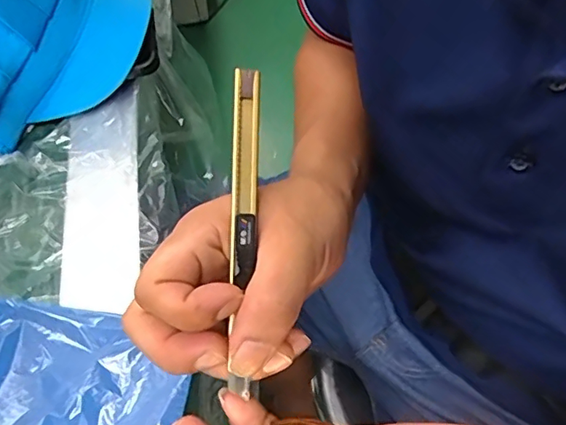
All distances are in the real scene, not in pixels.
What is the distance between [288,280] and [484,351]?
17.9 cm

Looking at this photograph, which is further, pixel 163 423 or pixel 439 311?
pixel 439 311

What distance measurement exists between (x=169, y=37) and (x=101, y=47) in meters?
0.097

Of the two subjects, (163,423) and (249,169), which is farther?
(163,423)

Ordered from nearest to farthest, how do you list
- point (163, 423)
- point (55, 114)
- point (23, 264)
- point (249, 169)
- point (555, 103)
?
point (555, 103) → point (249, 169) → point (163, 423) → point (23, 264) → point (55, 114)

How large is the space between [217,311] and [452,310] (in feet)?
0.579

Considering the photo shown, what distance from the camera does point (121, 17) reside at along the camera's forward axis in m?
0.385

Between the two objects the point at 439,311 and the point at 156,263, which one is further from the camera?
the point at 439,311

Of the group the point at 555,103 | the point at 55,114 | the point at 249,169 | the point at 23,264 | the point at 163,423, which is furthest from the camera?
the point at 55,114

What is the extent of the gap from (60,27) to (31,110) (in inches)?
2.40

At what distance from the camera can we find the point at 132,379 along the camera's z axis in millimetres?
273

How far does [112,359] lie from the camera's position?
277mm

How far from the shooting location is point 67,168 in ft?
1.155

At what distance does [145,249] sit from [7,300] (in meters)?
0.081

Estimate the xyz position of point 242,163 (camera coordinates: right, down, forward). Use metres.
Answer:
(-0.018, -0.022, 0.227)

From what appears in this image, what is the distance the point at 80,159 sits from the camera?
1.164 ft

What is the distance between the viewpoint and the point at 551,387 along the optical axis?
0.956 ft

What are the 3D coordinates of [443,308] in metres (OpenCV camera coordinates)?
(0.102, 0.061, 0.328)

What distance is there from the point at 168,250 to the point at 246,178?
4.6cm

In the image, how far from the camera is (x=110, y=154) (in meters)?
0.364

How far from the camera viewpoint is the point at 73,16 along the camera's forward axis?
1.187 ft

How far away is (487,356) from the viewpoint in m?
0.322

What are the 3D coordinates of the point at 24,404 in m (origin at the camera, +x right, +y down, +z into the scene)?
(-0.137, 0.102, 0.274)
